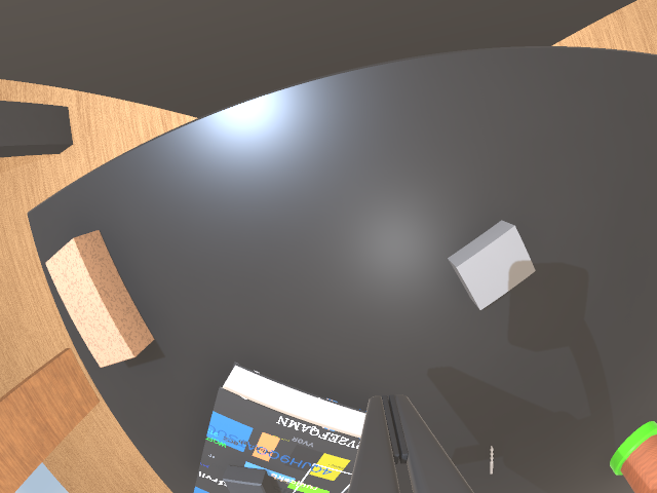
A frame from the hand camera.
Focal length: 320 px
How big is the depth gap between the book near (279, 435) and the block near (492, 264)?
Answer:
About 30mm further away.
Point (172, 489) — depth?
Answer:
It's 294mm away.
Give me the range from the camera to the box near (98, 300).
Answer:
188mm from the camera.
What is the true 3D distance from the box near (98, 300) to the block near (492, 264)?
Answer:
They're about 269mm apart.
In this picture, how far from the camera is point (368, 264)?
Answer:
It's 196mm away.
